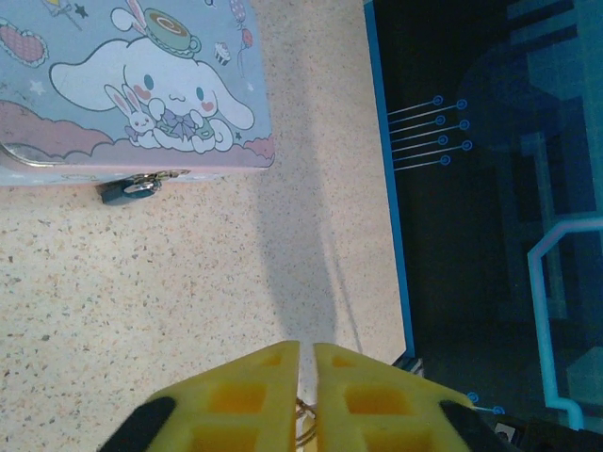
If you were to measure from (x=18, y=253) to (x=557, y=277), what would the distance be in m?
0.68

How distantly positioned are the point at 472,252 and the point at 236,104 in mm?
539

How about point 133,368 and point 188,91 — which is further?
point 133,368

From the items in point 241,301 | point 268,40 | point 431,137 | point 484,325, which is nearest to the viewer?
point 241,301

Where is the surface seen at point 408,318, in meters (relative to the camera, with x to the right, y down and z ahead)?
(0.204, 0.178, 0.699)

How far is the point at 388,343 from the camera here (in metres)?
0.59

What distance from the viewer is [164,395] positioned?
0.06m

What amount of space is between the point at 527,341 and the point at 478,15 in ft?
1.83

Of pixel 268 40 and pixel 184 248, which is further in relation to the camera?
pixel 268 40

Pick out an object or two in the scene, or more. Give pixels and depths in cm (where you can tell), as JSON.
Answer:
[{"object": "padlock", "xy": [127, 191], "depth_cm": 22.8}, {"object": "small wire ring", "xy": [303, 428]}]

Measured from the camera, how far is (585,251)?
1.807ft

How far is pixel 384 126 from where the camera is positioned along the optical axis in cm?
71.3

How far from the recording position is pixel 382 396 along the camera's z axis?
0.229 ft

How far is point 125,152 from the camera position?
18.0 centimetres

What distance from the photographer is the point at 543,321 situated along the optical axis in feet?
1.92

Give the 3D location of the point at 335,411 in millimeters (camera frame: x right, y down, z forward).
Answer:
(6, 30, 59)

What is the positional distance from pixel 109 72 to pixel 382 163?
0.53 metres

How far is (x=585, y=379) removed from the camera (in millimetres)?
556
